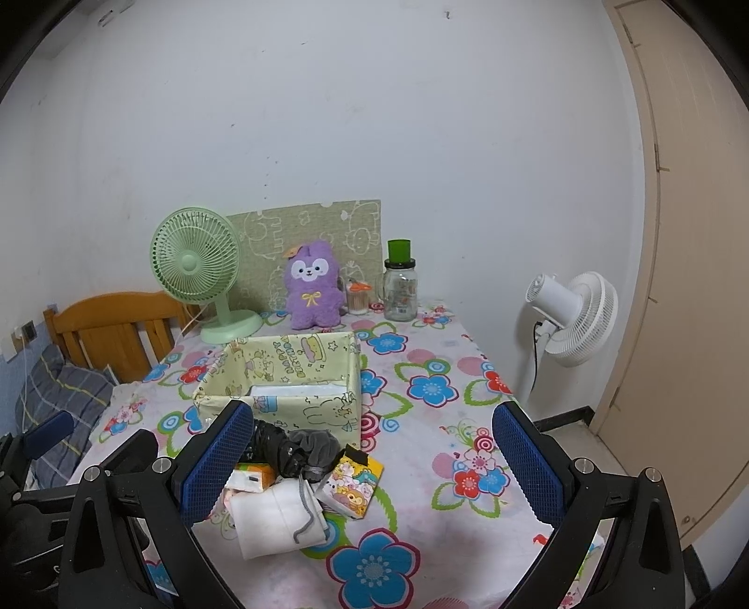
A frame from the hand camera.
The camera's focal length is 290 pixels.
**Question:** Would pushing the white fan to the left, as seen from the camera, move it toward the purple plush toy?
**Answer:** Yes.

**Question:** If x runs from the photo's left edge rightward, is the purple plush toy's x minus the white fan's x positive?
**Answer:** No.

